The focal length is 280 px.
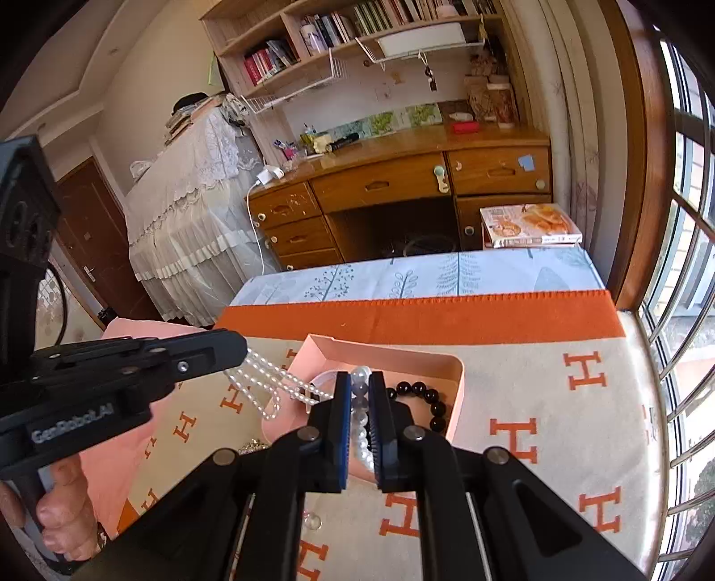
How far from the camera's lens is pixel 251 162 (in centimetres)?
113.0

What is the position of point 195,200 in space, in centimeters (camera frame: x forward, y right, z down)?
(109.8, -80.0, -52.8)

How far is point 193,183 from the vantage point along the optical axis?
1.081 metres

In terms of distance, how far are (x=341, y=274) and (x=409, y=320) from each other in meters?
0.175

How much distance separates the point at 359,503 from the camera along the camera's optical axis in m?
0.201

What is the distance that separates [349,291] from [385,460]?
1.194 ft

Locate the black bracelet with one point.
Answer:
(424,395)

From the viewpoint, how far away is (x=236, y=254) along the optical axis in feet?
3.854

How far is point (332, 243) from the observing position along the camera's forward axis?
1.102 meters

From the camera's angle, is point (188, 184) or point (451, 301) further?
point (188, 184)

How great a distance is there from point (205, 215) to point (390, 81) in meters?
1.068

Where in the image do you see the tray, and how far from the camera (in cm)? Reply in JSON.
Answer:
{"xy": [447, 362], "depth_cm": 24.0}

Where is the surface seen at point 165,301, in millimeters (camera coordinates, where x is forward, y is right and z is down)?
(1814, -1568, -50)

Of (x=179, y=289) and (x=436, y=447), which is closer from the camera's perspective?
(x=436, y=447)

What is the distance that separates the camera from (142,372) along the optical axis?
72 mm

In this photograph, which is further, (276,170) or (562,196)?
(276,170)

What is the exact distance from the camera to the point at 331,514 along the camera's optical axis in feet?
0.652

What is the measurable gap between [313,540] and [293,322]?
12.15 inches

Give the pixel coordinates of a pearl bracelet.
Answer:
(359,429)

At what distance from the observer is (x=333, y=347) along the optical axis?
1.006ft
